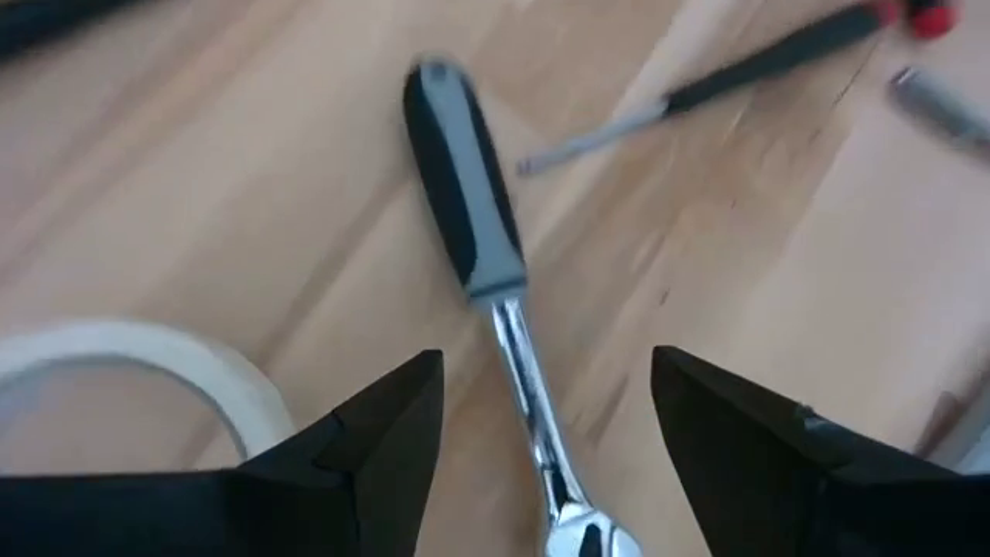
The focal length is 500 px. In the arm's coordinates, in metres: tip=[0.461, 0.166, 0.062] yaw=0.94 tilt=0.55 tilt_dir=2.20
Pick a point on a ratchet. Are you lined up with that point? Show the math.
Ratchet: at (494, 279)
Going straight down, the gripper lands at: (507, 365)
Gap right in the image: about -0.005 m
Gap up in the image: about 0.025 m
Image right, in the arm's axes = (cos(yaw), sin(yaw)) = (cos(0.94), sin(0.94)) = (0.590, 0.808)
Image up, in the arm's axes = (-sin(yaw), cos(yaw)) = (-0.808, 0.590)
Move = gap right * image right + gap up * image up = -0.005 * (0.590, 0.808) + 0.025 * (-0.808, 0.590) = (-0.023, 0.011) m
Target = tip + move = (0.461, 0.166) + (-0.023, 0.011) = (0.438, 0.177) m
Distance to move = sqrt((-0.023)^2 + 0.011^2) = 0.025 m
Lined up (within 0.02 m)? 0.025 >= 0.02, so no
